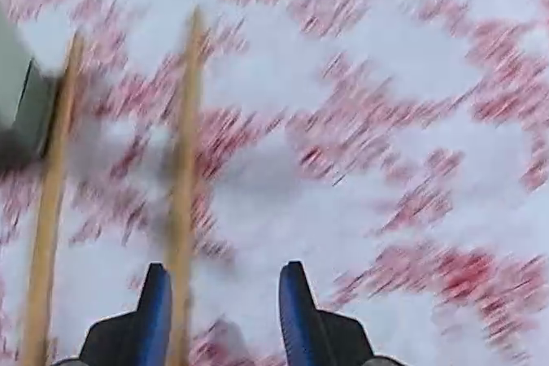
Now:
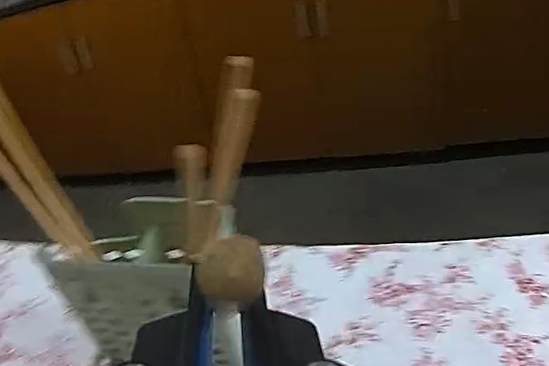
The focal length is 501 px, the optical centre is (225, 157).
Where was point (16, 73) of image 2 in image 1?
out of view
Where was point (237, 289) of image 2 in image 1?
moved
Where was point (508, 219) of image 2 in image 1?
out of view
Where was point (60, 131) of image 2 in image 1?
out of view
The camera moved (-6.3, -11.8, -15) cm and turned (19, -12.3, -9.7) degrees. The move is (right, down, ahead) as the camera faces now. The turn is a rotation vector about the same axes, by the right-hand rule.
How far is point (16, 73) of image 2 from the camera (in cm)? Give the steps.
In image 1: out of view, so can't triangulate
Depth by eye: about 168.6 cm
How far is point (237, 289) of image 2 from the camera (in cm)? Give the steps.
In image 1: it moved, so can't triangulate
Depth by eye: about 10.4 cm
